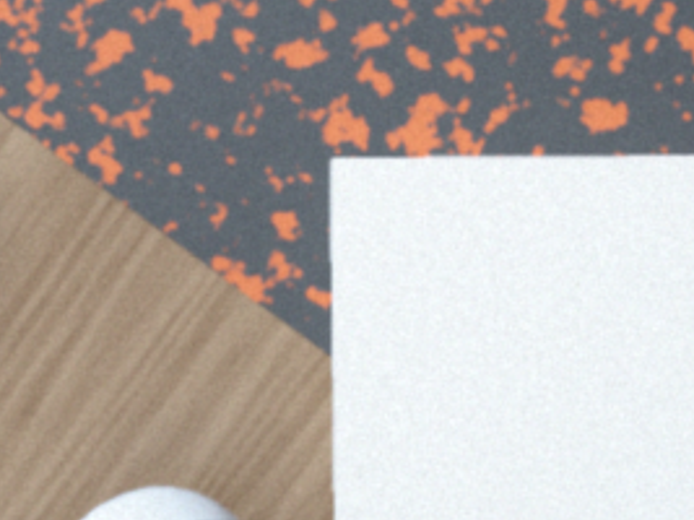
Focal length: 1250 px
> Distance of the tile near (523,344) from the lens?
The tile near (523,344) has a depth from the camera of 23.5 cm.
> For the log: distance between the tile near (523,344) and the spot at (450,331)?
Measured in 3D, the distance from the tile near (523,344) to the spot at (450,331) is 1.4 cm.
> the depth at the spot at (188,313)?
The camera sees the spot at (188,313) at a depth of 24.3 cm.
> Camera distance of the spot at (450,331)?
Measured from the camera, the spot at (450,331) is 23.5 cm away.
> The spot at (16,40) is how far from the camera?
Measured from the camera, the spot at (16,40) is 23.6 cm away.
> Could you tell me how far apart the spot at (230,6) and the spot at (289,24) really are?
The actual distance between the spot at (230,6) and the spot at (289,24) is close to 1.2 cm.
